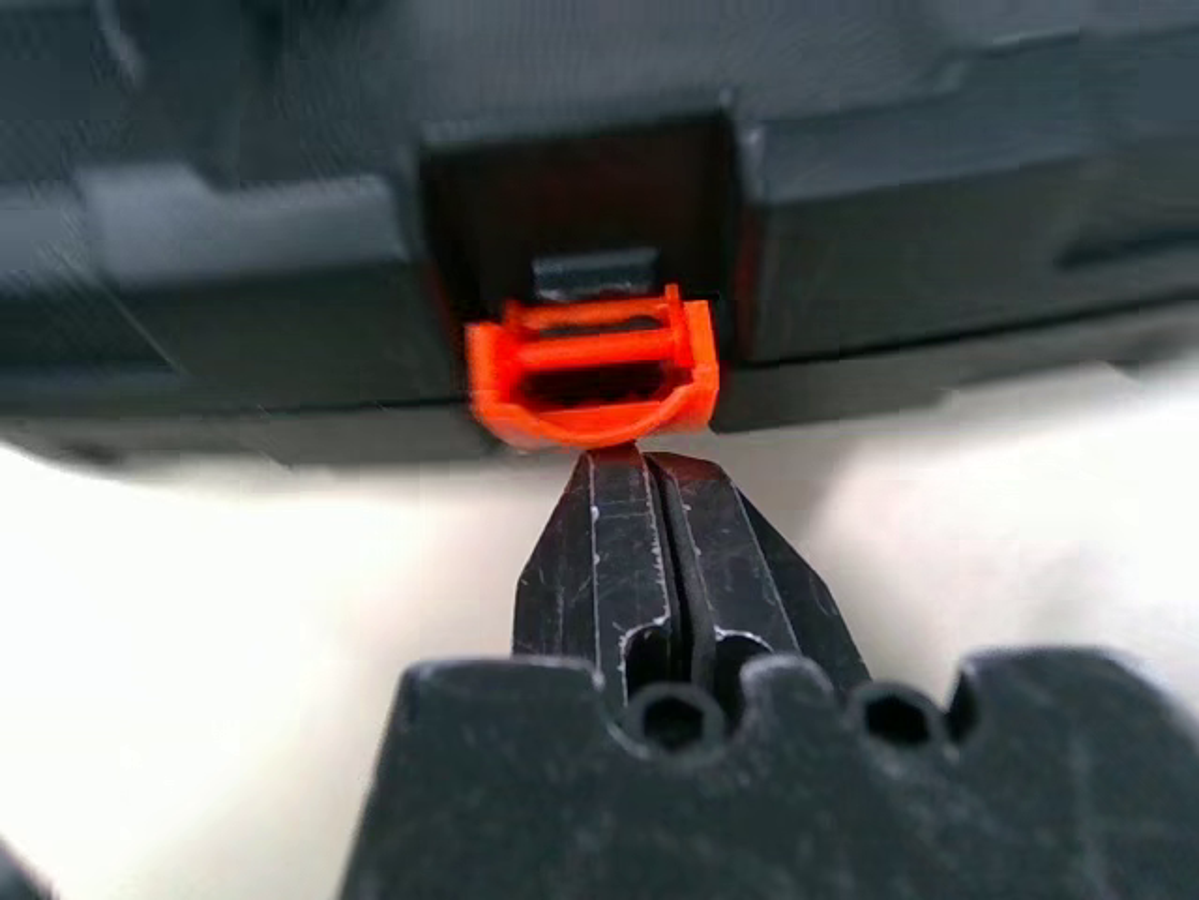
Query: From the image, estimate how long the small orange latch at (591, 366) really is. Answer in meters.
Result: about 0.026 m
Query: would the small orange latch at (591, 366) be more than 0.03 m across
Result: no
